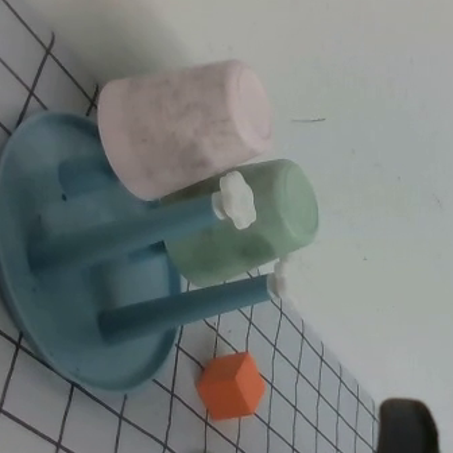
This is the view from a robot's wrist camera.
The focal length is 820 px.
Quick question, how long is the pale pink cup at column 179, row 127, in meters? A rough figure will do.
0.10m
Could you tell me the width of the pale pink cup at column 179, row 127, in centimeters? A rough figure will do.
7cm
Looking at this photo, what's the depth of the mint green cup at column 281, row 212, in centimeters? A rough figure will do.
51cm
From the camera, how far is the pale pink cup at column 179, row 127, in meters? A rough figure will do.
0.48m
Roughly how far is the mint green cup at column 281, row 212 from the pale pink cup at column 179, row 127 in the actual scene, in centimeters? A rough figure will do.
8cm
